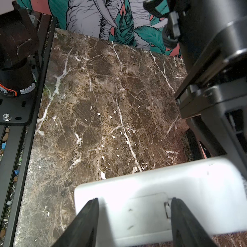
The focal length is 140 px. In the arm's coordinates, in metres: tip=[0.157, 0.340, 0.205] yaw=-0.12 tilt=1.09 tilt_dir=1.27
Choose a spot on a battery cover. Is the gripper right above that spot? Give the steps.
Battery cover: at (146, 211)
Where the gripper would land: (129, 208)
Error right in the image ≈ 0.011 m
Error up in the image ≈ -0.003 m
Image right, in the arm's axes = (cos(yaw), sin(yaw)) = (cos(-0.12), sin(-0.12)) = (0.993, -0.120)
Image up, in the arm's axes = (-sin(yaw), cos(yaw)) = (0.120, 0.993)
Move = error right × image right + error up × image up = 0.011 × (0.993, -0.120) + (-0.003) × (0.120, 0.993) = (0.011, -0.004) m
Target = tip + move = (0.157, 0.340) + (0.011, -0.004) = (0.168, 0.336) m
Length of the move = √(0.011² + (-0.004)²) = 0.012 m
Lined up (within 0.02 m)? 0.012 < 0.02, so yes
